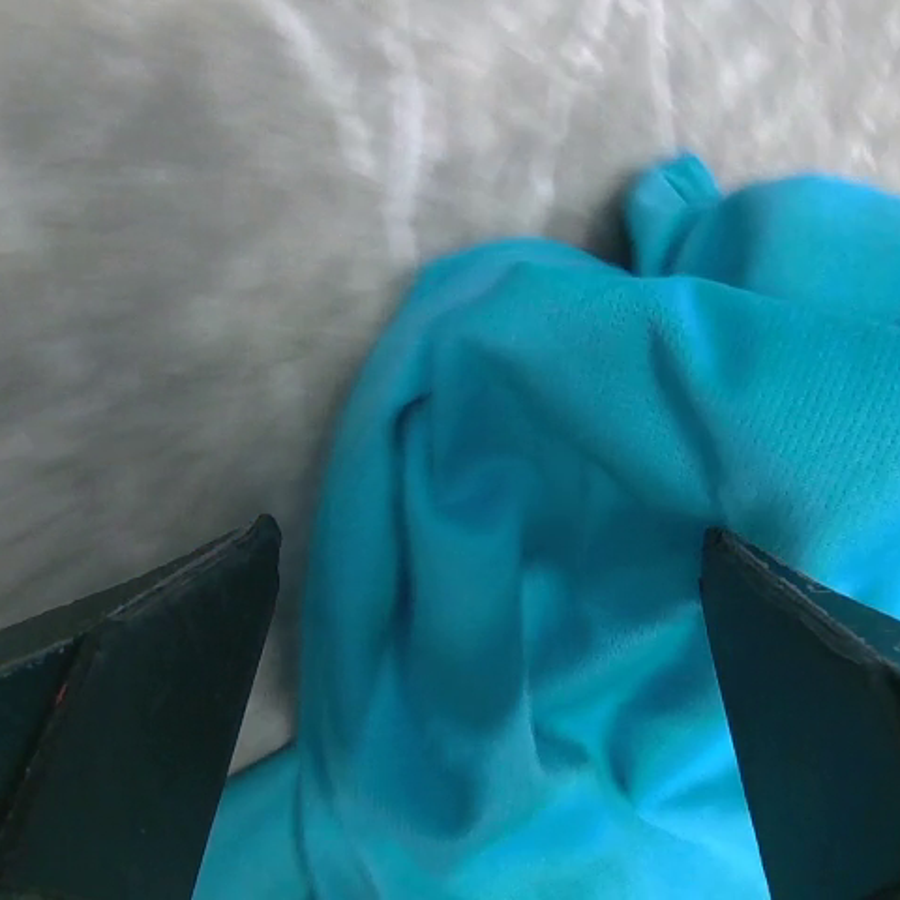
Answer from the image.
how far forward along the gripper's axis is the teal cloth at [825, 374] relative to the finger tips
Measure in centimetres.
1.2 cm
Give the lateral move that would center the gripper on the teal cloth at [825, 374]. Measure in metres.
Right by 0.060 m
